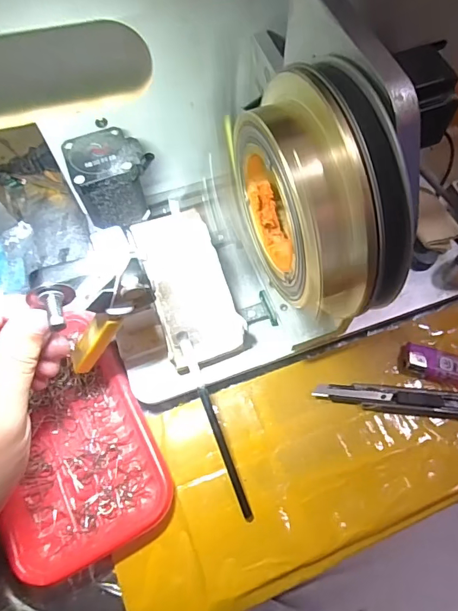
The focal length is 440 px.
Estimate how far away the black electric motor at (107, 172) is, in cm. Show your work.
Opposite edges: (105, 128), (105, 228)
Actual span ≈ 7.0 cm
Span in the image = 228 - 128 = 100 px
Distance from the camera = focal length * actual span / span in the image = 440 * 7.0 / 100 = 30.8 cm
